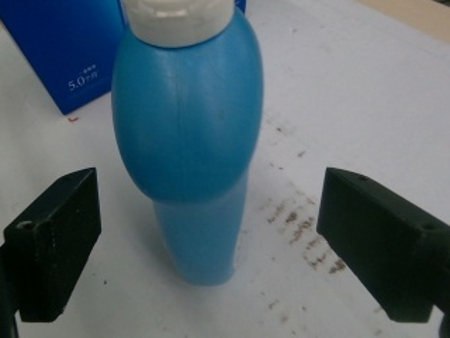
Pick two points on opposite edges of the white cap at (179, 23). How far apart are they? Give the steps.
True span ~ 2.9 cm
Opposite edges: (128, 23), (228, 23)
Span in pixels = 228 - 128 = 100 px
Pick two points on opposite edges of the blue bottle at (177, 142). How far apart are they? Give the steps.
True span ~ 4.6 cm
Opposite edges: (117, 142), (256, 142)
Span in pixels = 256 - 117 = 139 px
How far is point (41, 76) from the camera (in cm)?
28.1
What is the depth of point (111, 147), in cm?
29.4
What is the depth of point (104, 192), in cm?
26.8
